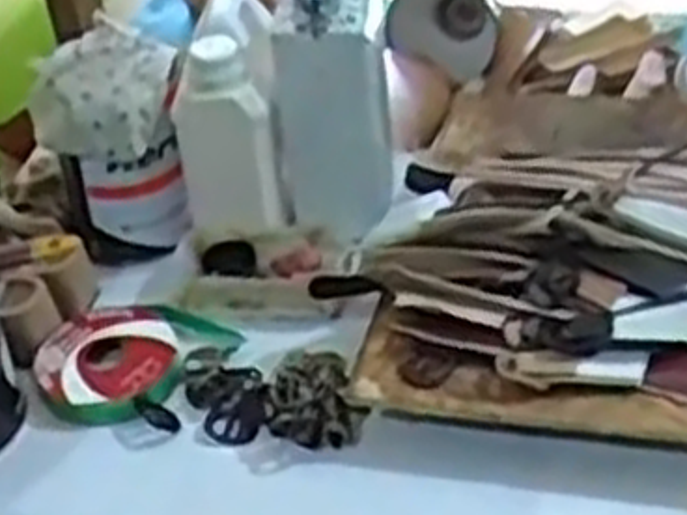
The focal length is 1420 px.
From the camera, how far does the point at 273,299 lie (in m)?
0.987

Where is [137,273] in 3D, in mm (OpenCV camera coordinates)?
(-156, 12, 1067)

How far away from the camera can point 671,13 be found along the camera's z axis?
160.4cm

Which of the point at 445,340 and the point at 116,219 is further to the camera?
the point at 116,219

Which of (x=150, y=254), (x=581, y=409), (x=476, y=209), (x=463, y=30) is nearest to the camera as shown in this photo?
(x=581, y=409)

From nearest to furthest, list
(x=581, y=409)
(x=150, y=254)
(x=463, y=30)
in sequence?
(x=581, y=409)
(x=150, y=254)
(x=463, y=30)

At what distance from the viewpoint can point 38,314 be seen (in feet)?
3.302

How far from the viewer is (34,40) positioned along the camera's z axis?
189.4cm

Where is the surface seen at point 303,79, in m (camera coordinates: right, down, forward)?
(-0.028, -0.126, 1.002)

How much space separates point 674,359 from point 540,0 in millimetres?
911

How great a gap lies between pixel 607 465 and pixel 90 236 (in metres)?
0.430

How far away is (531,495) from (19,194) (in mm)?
489

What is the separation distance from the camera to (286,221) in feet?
3.447

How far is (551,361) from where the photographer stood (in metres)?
0.870

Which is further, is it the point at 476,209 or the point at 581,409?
the point at 476,209

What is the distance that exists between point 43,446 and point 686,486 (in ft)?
1.347

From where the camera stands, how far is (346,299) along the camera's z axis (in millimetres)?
1001

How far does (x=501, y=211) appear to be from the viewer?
0.946 metres

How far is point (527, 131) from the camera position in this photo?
1.136 metres

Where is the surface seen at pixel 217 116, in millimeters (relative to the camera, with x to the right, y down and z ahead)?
(-89, -100, 1006)

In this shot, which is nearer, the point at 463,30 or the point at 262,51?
the point at 262,51

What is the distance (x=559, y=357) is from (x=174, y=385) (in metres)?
0.266

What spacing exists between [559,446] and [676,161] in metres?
0.259
